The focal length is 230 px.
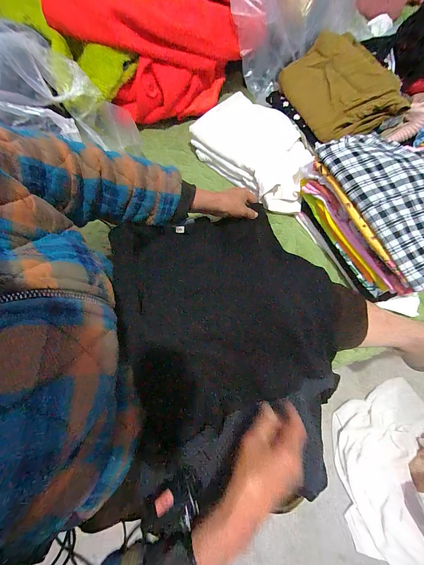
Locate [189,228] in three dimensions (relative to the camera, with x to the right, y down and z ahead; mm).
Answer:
(-44, -106, 448)

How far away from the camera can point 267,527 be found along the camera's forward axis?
709 millimetres

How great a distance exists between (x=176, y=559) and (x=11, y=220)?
346 mm

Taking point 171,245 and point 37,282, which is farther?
point 171,245

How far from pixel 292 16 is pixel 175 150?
0.384 m

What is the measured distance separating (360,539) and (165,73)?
4.522 ft

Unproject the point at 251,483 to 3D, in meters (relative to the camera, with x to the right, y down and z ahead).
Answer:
(0.041, 0.210, 0.240)

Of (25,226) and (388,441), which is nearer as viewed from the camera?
(25,226)

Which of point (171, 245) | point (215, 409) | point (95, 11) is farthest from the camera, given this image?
point (95, 11)

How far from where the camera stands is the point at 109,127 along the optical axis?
0.574 meters

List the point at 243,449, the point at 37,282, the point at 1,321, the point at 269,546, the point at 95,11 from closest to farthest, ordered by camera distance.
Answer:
1. the point at 1,321
2. the point at 37,282
3. the point at 243,449
4. the point at 95,11
5. the point at 269,546

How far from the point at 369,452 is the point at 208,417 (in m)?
0.694

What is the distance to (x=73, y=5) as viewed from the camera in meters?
0.522

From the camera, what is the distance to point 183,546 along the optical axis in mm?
232

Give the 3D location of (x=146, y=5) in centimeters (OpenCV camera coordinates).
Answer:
(-13.1, -55.1, 45.8)

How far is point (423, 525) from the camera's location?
63.1cm

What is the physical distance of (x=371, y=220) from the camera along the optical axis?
14.92 inches

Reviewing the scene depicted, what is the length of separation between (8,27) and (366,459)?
1458 millimetres

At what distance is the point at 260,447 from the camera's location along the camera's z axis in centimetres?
26.5

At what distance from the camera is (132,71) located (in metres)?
0.548

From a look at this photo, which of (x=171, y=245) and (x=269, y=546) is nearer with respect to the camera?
(x=171, y=245)

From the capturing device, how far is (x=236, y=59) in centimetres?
60.0

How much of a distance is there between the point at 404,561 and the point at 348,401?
0.397 m
